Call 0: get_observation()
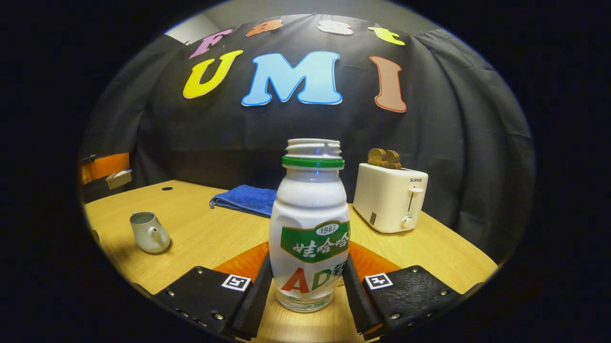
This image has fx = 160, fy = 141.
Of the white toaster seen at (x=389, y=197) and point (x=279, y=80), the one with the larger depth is point (x=279, y=80).
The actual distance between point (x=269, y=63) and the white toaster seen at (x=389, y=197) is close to 24.5 in.
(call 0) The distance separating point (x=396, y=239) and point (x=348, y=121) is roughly 16.0 in.
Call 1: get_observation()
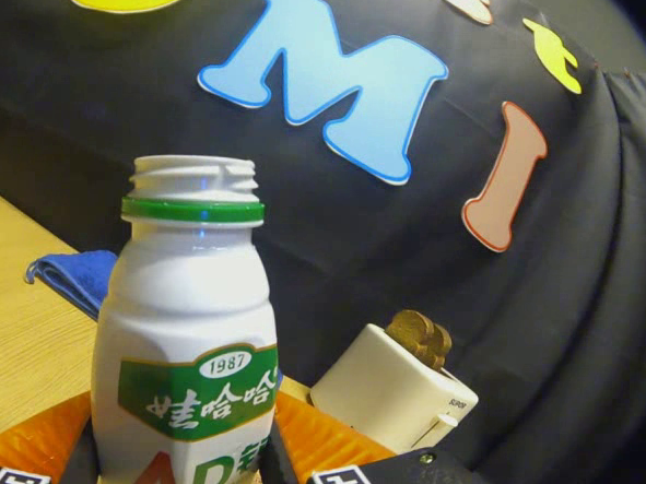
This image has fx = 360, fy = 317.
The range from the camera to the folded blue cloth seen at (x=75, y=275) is 13.2 in.
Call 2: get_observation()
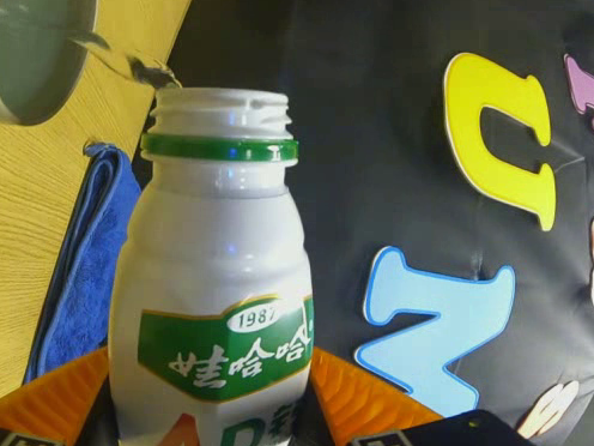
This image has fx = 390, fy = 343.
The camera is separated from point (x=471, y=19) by 21.1 in.
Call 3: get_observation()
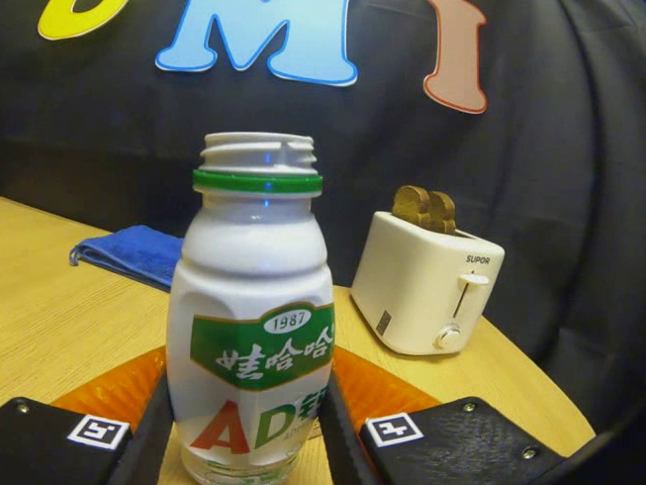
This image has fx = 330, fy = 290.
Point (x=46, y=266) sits 12.5 in from the camera.
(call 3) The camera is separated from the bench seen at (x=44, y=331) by 8.1 in.
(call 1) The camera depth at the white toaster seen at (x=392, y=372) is 14.5 in.
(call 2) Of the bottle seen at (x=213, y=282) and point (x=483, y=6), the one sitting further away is point (x=483, y=6).
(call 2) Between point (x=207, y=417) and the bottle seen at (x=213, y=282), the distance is 1.6 in.
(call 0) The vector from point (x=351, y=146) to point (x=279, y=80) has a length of 14.0 in.
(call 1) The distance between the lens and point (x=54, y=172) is 16.1 in.
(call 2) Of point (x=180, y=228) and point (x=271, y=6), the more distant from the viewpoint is point (x=271, y=6).
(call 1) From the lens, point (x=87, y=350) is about 10.9 in away.
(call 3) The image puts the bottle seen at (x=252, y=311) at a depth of 3.0 in.
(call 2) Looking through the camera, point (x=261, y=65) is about 18.7 in away.
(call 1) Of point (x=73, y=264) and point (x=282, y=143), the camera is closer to point (x=73, y=264).
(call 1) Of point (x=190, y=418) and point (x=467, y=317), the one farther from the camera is point (x=467, y=317).
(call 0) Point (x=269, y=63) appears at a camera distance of 16.1 in.
